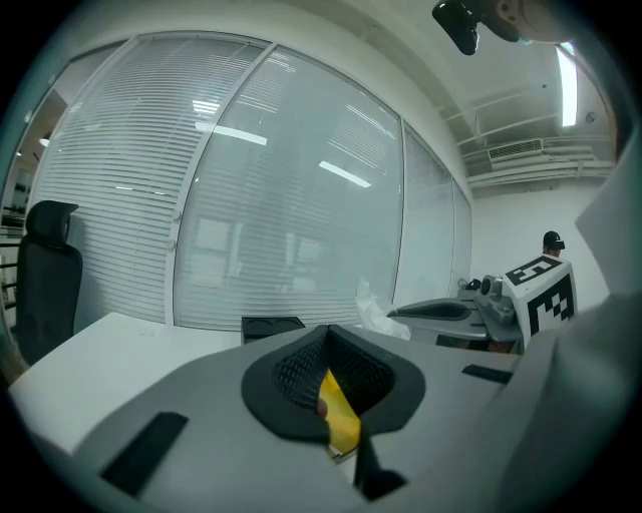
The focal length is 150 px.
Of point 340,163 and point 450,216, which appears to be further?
point 450,216

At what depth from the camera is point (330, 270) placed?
642 millimetres

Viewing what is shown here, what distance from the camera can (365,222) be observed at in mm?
720

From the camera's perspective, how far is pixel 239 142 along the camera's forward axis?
446mm

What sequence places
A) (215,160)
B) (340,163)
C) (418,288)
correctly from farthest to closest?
(418,288)
(340,163)
(215,160)

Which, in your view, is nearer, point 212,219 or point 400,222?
point 212,219

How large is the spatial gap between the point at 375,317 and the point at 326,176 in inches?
24.50

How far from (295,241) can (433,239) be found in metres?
1.148

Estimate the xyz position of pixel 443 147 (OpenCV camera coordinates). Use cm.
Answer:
(146.9, -129.7, 130.4)

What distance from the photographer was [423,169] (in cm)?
102.3

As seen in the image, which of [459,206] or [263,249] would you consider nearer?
[263,249]

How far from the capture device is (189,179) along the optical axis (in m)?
0.374

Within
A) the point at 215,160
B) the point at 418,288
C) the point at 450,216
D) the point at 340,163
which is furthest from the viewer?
the point at 450,216

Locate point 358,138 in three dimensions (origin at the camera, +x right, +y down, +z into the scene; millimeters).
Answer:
(197, -631, 692)

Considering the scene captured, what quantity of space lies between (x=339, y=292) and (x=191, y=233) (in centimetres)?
61.8

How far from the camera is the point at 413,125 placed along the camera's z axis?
969 millimetres

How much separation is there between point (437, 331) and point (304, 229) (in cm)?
53.2

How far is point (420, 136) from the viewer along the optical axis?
1.014 m

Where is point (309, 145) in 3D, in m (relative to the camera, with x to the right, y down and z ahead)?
(-0.056, -0.474, 0.572)

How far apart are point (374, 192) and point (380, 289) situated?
0.521m

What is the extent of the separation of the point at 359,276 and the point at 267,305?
43.5cm

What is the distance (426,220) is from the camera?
101.8 cm

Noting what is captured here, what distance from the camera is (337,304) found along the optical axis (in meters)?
0.666
